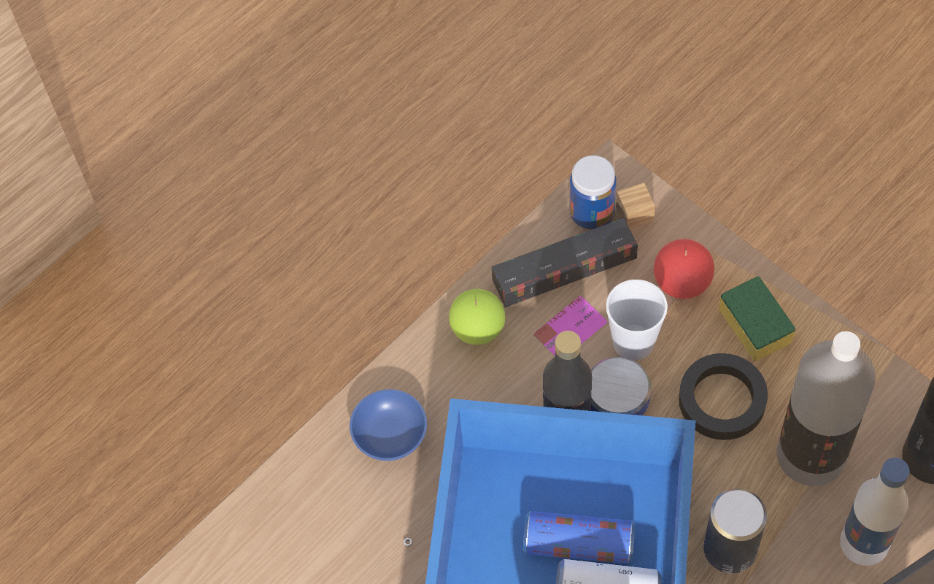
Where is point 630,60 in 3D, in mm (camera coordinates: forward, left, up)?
(3505, -321, 454)

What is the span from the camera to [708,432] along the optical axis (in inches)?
89.59

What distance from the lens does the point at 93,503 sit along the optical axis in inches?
122.36

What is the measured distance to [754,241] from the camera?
10.827 feet

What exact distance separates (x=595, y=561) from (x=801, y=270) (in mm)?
1222

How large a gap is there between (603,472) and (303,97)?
1457 millimetres

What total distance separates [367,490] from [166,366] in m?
1.05

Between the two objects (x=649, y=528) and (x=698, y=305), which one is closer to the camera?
(x=649, y=528)

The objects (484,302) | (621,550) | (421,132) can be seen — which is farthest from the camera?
(421,132)

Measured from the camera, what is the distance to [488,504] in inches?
88.73

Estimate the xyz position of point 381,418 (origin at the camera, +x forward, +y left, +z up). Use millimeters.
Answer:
(2316, 110, -164)

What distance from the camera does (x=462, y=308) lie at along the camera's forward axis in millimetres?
2319

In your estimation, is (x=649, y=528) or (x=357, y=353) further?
(x=357, y=353)

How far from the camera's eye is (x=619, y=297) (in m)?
2.30

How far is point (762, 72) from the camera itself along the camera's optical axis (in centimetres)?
347.8

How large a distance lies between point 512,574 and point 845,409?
462 millimetres

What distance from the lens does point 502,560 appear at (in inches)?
87.31

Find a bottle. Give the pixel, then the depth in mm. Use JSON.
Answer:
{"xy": [876, 515], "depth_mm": 2069}
